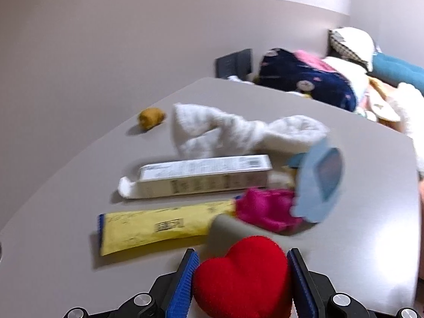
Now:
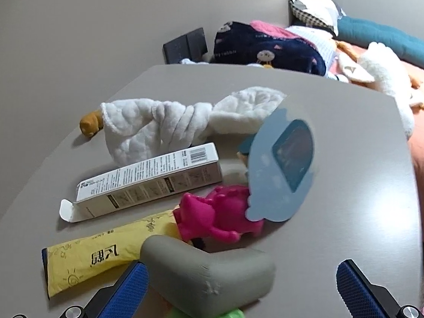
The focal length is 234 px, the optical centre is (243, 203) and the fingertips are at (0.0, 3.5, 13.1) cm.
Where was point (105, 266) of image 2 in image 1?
[168, 235]
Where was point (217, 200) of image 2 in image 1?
[272, 196]
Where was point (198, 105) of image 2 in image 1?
[256, 122]
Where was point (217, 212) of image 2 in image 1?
[270, 205]
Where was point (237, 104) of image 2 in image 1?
[285, 127]
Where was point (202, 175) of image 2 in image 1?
[255, 179]
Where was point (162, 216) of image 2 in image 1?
[221, 204]
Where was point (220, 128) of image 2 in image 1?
[270, 145]
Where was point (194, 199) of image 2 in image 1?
[254, 193]
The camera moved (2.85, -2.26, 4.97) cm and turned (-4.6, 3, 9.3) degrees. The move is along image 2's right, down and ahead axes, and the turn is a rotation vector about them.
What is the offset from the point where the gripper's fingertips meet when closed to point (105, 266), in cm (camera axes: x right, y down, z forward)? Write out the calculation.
Same point in image 1: (168, 235)
Lens distortion: too large to triangulate
Estimated depth ≈ 14.4 cm
Right of the camera ≈ -10.1 cm
Down from the camera ≈ 4.5 cm
Offset = (right, down, depth) − fingertips = (-10.1, 4.5, 14.4) − (0.0, 3.5, 13.1) = (-10.1, 1.0, 1.3) cm
Between the fingers? no
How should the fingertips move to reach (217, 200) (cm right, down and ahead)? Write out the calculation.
Same point in image 1: (272, 196)
Lens distortion: small
With the camera's turn undone = (272, 196) rotated by (4.6, -3, -9.3) degrees = (257, 174)
Parallax in x = 257 − 217 = 40 px
Pixels from centre = 257 − 243 = 14 px
Depth = (focal length × move right − pixels from centre × move ahead) / parallax = (234 × 2.85 − 14 × 4.97) / 40 = (666.9 − 69.58) / 40 = 597.32 / 40 = 14.9 cm
Right of the camera = (x − centre x) × depth / focal length = (217 − 243) × 14.9 / 234 = -1.7 cm
Down from the camera = (y − centre y) × depth / focal length = (200 − 203) × 14.9 / 234 = -0.2 cm
Offset = (right, down, depth) − fingertips = (-1.7, -0.2, 14.9) − (0.0, 3.5, 13.1) = (-1.7, -3.7, 1.8) cm
Between the fingers? no
